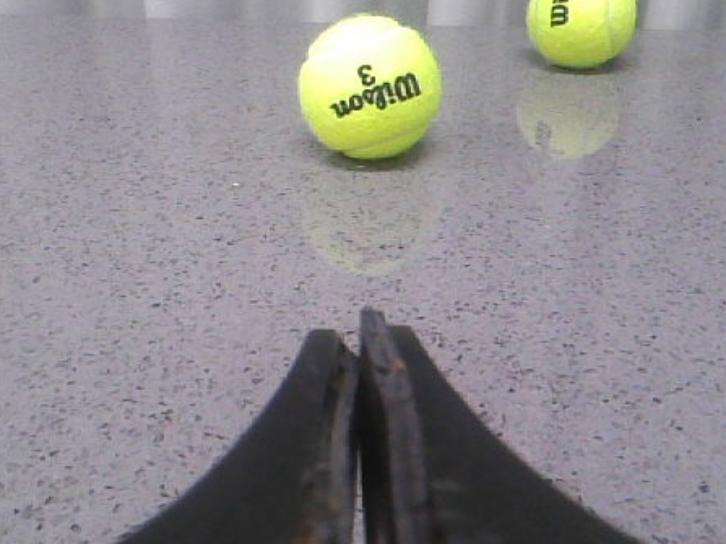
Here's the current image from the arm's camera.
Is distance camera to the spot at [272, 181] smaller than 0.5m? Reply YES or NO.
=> YES
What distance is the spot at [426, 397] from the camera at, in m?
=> 0.091m from the camera.
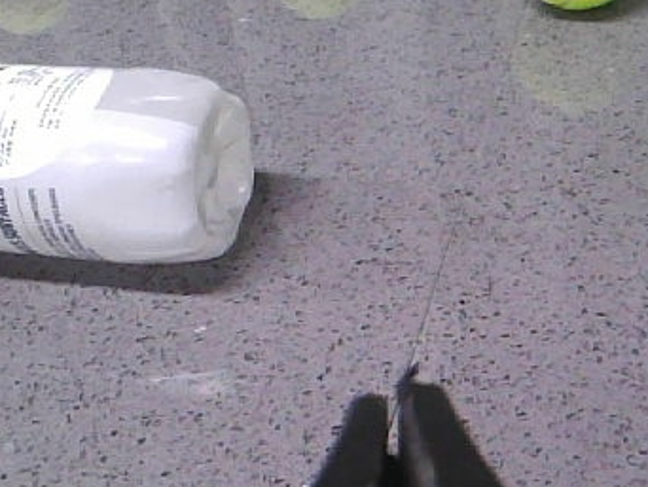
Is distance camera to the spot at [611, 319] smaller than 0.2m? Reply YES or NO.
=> NO
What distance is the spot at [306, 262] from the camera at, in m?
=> 0.351m from the camera.
